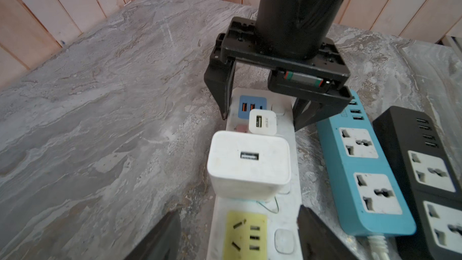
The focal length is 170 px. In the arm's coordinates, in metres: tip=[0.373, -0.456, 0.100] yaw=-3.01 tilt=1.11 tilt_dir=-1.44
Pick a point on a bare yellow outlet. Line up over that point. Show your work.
Bare yellow outlet: at (244, 237)
Spot straight below the gripper: (238, 227)
Gap right in the image ≈ 0.004 m
Gap up in the image ≈ -0.006 m
Image right, in the arm's axes = (cos(yaw), sin(yaw)) = (cos(-3.01), sin(-3.01)) = (-0.991, -0.131)
Image up, in the arm's axes = (-sin(yaw), cos(yaw)) = (0.131, -0.991)
Move = gap right * image right + gap up * image up = 0.004 * (-0.991, -0.131) + (-0.006) * (0.131, -0.991) = (-0.005, 0.005) m
New position = tip + move = (0.373, -0.456) + (-0.005, 0.005) = (0.368, -0.451) m
Distance to move = sqrt((-0.005)^2 + 0.005^2) = 0.007 m
Lined up before the move (within 0.02 m)? 0.007 < 0.02, so yes
